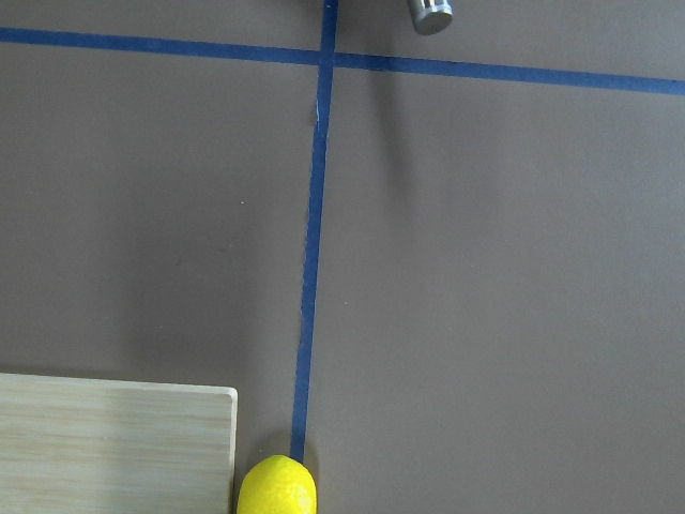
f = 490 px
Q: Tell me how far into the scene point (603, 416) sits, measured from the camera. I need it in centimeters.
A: Around 36.0 cm.
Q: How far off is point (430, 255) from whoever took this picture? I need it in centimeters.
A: Depth: 35.5 cm.
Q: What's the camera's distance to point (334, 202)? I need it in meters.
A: The camera is 0.353 m from point (334, 202).
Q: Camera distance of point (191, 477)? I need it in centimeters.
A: Close to 34.3 cm.
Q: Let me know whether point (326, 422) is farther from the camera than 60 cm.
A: No.
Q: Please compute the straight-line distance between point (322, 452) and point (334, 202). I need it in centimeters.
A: Just about 18.0 cm.
